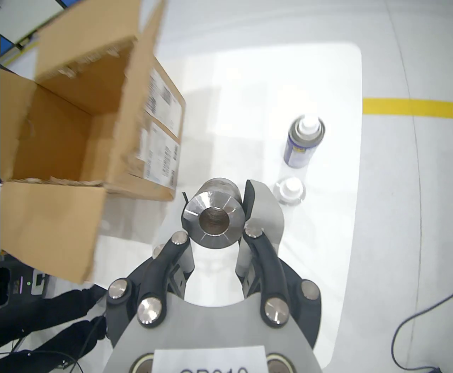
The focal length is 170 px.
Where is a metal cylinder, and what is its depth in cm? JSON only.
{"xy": [214, 216], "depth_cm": 10.4}
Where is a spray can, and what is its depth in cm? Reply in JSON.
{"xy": [303, 142], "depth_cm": 21.8}
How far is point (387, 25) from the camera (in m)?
0.87
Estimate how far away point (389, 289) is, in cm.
63.4
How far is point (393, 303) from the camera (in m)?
0.62
